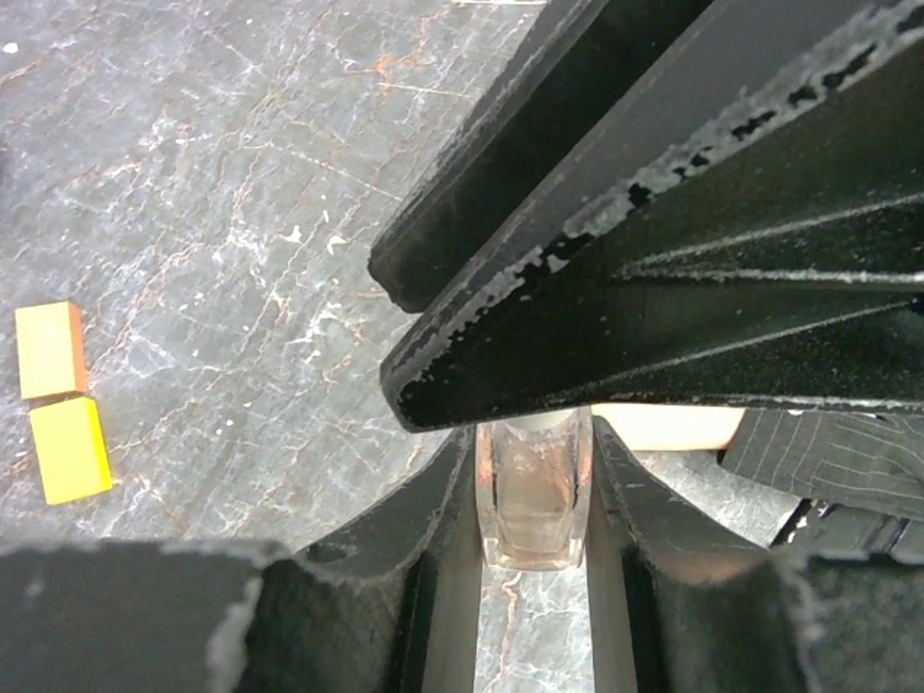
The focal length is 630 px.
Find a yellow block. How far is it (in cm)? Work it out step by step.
Location: (70, 446)
Edge pixels: (61, 403), (80, 497)
Apparent span = √((80 - 61)² + (497 - 403)²) = 96 px
Actual span ≈ 5.0 cm
Distance from the camera = focal length · actual span / apparent span = 630 · 5.0 / 96 = 32.8 cm
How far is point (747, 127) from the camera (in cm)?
5.1
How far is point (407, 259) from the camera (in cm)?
9.0
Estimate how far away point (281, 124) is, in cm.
39.9
